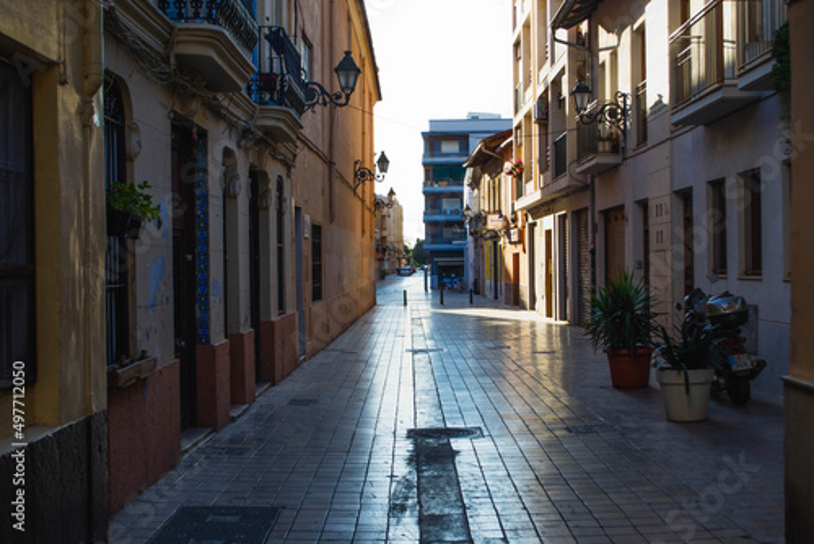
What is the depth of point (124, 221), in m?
4.941
